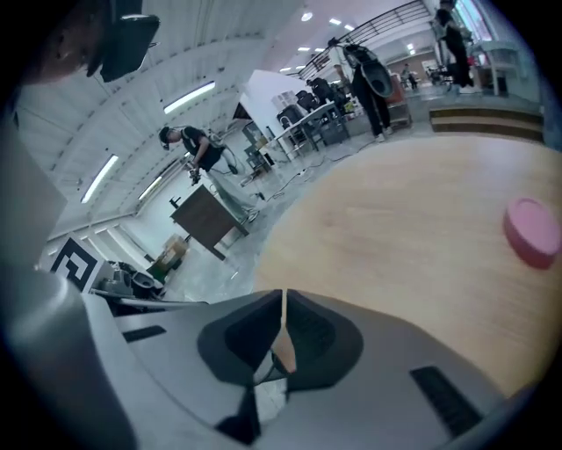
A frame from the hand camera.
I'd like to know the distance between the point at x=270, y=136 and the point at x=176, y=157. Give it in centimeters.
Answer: It's about 372.9 centimeters.
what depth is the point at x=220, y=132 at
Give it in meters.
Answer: About 4.552 meters from the camera.
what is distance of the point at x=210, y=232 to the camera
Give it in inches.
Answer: 50.7 inches.
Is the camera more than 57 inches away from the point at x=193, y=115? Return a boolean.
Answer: true
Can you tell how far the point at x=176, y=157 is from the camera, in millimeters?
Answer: Maybe 3984 millimeters.
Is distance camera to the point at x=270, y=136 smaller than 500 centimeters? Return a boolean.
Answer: true
